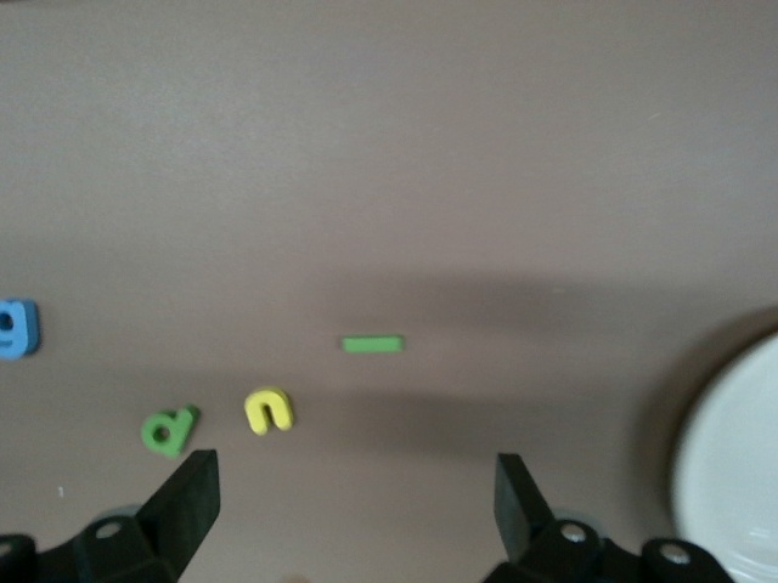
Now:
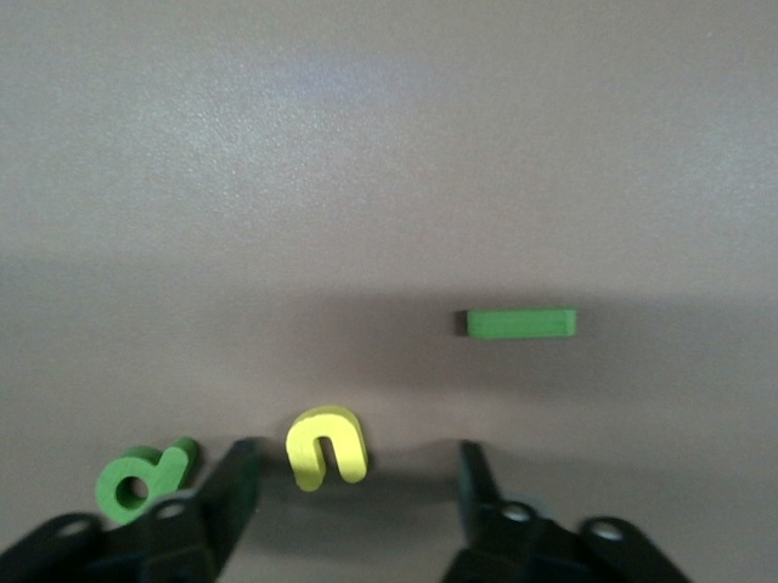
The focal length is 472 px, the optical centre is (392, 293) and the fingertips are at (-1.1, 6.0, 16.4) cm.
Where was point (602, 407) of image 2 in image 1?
[420, 389]
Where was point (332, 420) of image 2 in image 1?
[270, 395]
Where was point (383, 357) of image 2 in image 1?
[298, 359]
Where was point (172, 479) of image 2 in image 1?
[183, 427]
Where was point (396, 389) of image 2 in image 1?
[306, 377]
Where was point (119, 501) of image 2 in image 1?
[155, 440]
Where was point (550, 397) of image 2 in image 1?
[391, 384]
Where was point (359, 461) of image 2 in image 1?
[287, 419]
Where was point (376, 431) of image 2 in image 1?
[296, 400]
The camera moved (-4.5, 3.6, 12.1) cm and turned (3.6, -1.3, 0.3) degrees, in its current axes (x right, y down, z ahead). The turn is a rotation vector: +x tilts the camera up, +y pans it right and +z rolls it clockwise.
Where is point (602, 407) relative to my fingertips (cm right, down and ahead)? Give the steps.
In image 1: (420, 389)
Lens distortion: small
Corrected for the turn = (420, 389) rotated by (-3.6, 1.3, -0.3) degrees = (432, 420)
Parallax in x = 432 − 602 = -170 px
Pixels from centre = 432 − 392 = 40 px
Depth = (focal length × move right − pixels from centre × move ahead) / parallax = (472 × (-4.5) − 40 × 12.1) / (-170) = (-2124 − 484) / (-170) = -2608 / (-170) = 15.3 cm
Right of the camera = (x − centre x) × depth / focal length = (602 − 392) × 15.3 / 472 = 6.8 cm
Down from the camera = (y − centre y) × depth / focal length = (407 − 293) × 15.3 / 472 = 3.7 cm
Offset = (right, down, depth) − fingertips = (6.8, 3.7, 15.3) − (-1.1, 6.0, 16.4) = (7.9, -2.3, -1.1) cm
Is that point where the fingertips would close? no
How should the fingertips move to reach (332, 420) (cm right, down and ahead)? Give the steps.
In image 1: (270, 395)
Lens distortion: small
Corrected for the turn = (270, 395) rotated by (-3.6, 1.3, -0.3) degrees = (280, 426)
Parallax in x = 280 − 332 = -52 px
Pixels from centre = 280 − 392 = -112 px
Depth = (focal length × move right − pixels from centre × move ahead) / parallax = (472 × (-4.5) − (-112) × 12.1) / (-52) = (-2124 − (-1355.2)) / (-52) = -768.8 / (-52) = 14.8 cm
Right of the camera = (x − centre x) × depth / focal length = (332 − 392) × 14.8 / 472 = -1.9 cm
Down from the camera = (y − centre y) × depth / focal length = (420 − 293) × 14.8 / 472 = 4.0 cm
Offset = (right, down, depth) − fingertips = (-1.9, 4.0, 14.8) − (-1.1, 6.0, 16.4) = (-0.8, -2.0, -1.6) cm
Is that point where the fingertips would close? no
